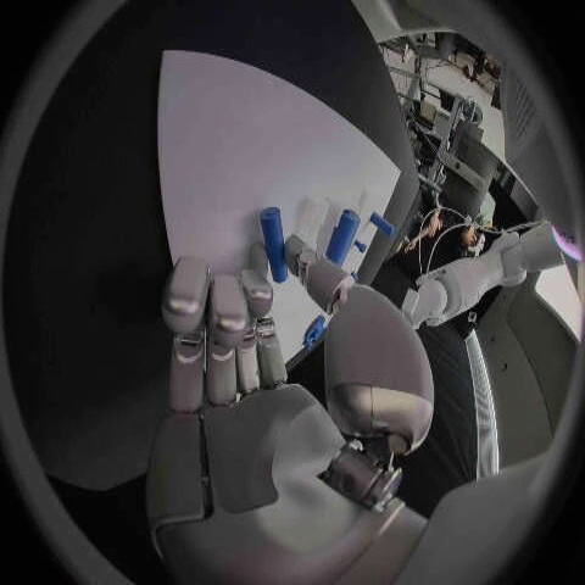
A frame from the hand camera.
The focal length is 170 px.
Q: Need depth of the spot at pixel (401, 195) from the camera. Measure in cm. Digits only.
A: 37.5
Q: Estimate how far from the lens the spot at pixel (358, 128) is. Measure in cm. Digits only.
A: 13.4
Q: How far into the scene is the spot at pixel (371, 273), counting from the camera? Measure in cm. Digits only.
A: 57.9
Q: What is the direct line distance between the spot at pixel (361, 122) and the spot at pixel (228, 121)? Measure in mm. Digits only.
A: 146
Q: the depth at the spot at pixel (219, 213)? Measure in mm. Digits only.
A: 98
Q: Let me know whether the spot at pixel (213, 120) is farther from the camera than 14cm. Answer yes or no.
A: no
